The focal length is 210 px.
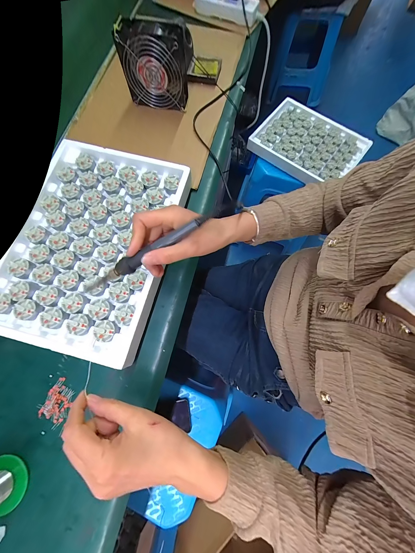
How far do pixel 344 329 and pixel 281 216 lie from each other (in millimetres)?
183

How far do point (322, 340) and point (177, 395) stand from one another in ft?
1.43

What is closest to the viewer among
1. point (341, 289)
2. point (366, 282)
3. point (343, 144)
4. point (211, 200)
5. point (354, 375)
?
point (354, 375)

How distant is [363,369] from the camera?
0.635ft

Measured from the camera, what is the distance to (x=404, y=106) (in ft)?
4.20

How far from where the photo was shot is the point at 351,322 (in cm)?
22.8

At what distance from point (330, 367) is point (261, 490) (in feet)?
0.52

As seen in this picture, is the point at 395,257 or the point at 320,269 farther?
the point at 320,269

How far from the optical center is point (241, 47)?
52.0 cm

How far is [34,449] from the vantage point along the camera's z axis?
300mm

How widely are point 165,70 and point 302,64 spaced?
142.6 centimetres

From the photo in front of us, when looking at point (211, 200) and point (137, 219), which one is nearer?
point (137, 219)

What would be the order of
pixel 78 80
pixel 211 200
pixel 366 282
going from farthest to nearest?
pixel 78 80 → pixel 211 200 → pixel 366 282

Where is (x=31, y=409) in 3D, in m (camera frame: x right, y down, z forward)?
(-0.267, 0.202, 0.314)

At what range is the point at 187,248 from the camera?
0.828 feet

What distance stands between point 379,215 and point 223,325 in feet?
1.08

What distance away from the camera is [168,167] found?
37.1cm

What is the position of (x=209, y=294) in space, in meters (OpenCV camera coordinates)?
(0.006, 0.044, 0.515)

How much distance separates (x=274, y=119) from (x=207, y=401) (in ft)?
3.10

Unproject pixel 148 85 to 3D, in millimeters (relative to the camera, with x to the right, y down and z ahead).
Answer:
(-120, -389, 421)

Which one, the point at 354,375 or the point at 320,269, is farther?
the point at 320,269

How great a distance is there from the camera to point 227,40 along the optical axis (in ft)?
1.71

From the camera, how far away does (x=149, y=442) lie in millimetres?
203
